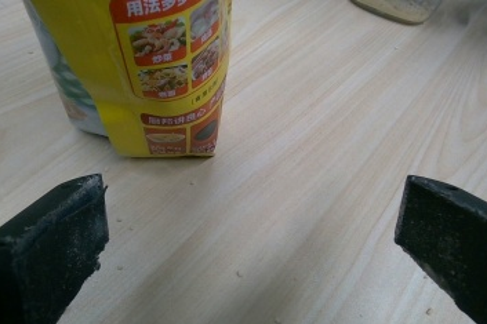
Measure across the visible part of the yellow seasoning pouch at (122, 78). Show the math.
Actual size ~ 6.3 cm
Endpoints: (54, 78), (225, 78)
Apparent size = 225 - 54 = 171 px
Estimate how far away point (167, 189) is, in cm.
14.5
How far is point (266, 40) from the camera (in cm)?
21.6
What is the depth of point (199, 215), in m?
0.140
